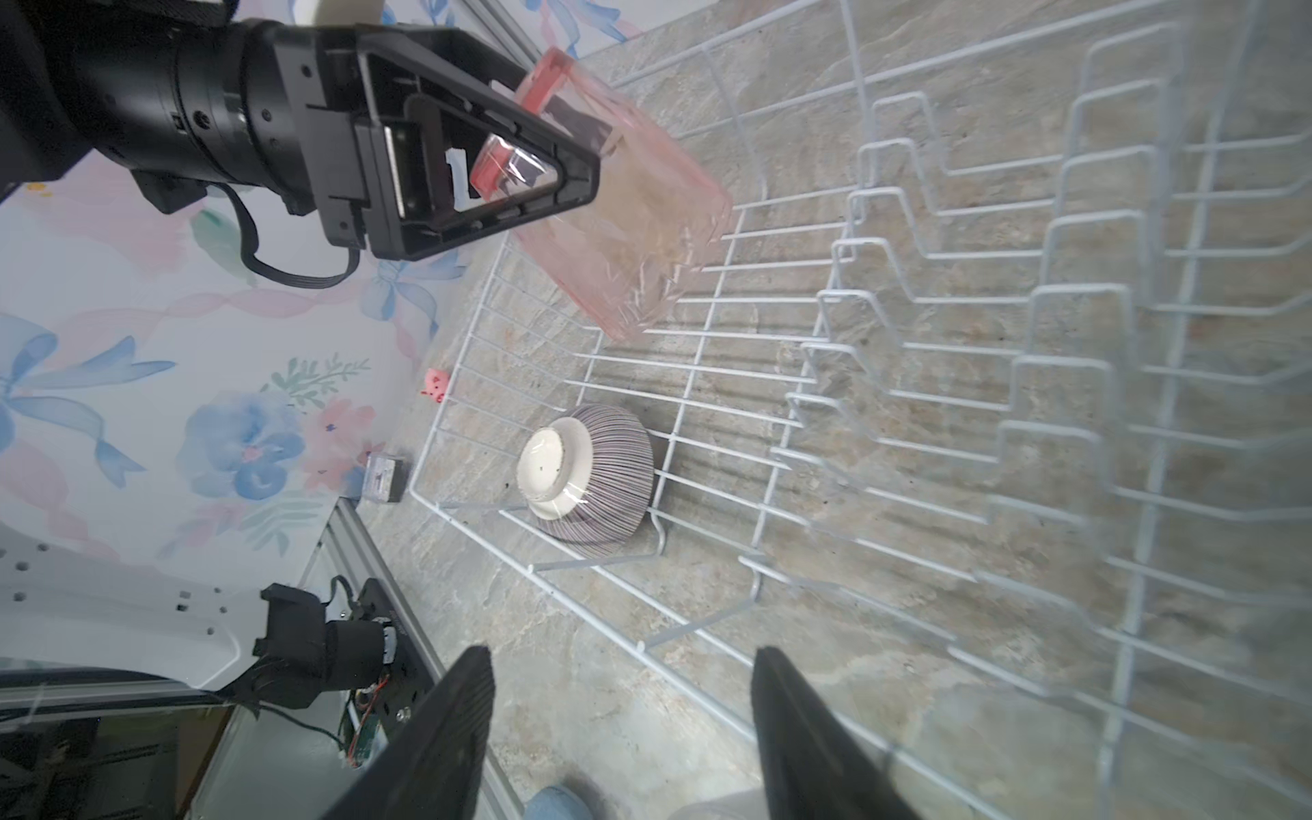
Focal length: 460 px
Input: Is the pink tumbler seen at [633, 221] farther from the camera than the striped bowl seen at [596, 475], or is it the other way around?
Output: The striped bowl.
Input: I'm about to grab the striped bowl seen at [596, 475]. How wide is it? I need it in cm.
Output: 9.4 cm.
